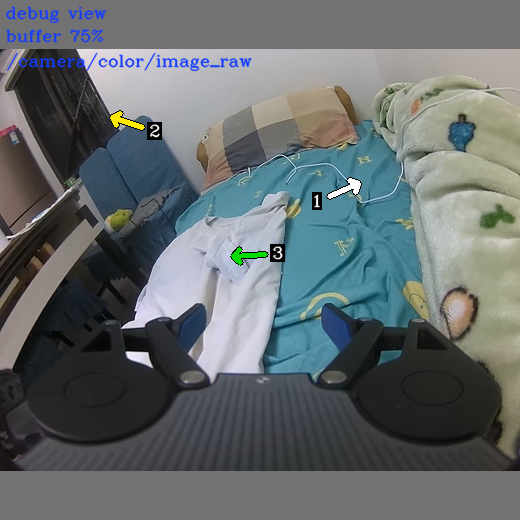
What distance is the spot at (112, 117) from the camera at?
1175 mm
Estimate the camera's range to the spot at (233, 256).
490 mm
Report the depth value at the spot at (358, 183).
592 mm
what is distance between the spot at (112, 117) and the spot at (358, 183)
1533 mm
